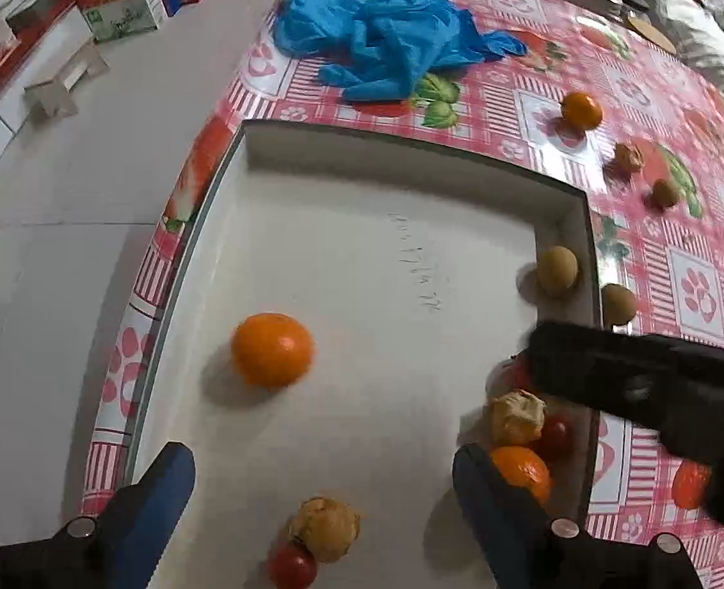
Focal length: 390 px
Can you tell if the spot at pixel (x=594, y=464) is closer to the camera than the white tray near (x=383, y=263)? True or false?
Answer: true
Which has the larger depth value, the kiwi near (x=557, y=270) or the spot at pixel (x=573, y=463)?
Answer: kiwi near (x=557, y=270)
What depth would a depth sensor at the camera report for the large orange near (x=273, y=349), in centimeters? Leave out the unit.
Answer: 16.1
